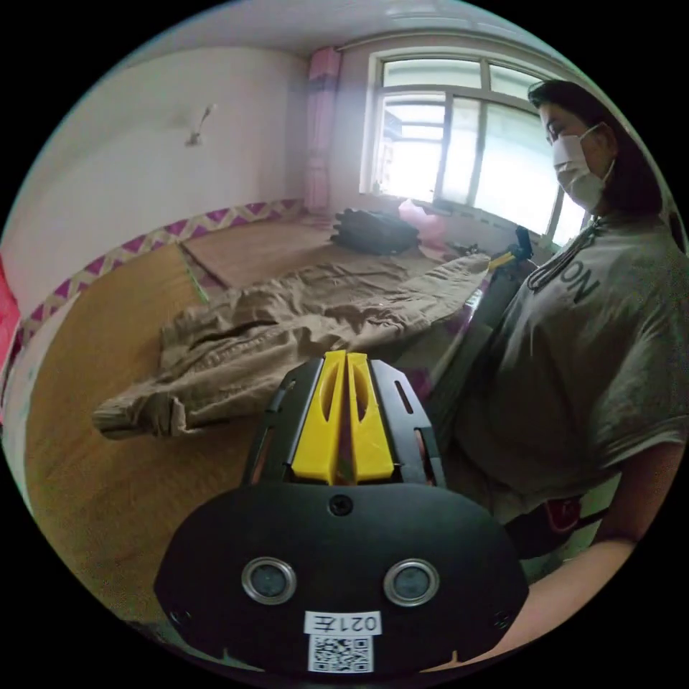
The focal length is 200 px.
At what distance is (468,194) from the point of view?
4.098 ft

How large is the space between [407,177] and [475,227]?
860 mm

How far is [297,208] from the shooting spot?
2135mm

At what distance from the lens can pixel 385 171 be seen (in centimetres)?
156.9

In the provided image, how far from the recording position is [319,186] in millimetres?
1821

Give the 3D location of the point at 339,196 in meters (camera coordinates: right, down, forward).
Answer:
(-0.111, -1.726, 1.877)

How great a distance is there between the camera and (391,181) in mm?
1614

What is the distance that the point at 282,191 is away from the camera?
188.1 cm

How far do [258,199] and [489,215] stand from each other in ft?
7.59

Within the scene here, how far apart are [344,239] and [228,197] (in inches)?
64.88

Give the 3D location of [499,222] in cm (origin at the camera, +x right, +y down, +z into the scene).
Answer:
(122.3, -103.8, 117.1)

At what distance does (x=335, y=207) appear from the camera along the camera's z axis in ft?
6.52

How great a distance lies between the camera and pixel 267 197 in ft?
5.93

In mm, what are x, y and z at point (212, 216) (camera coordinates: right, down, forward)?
(-1376, -1353, 1490)

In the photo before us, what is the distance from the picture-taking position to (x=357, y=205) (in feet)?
6.04
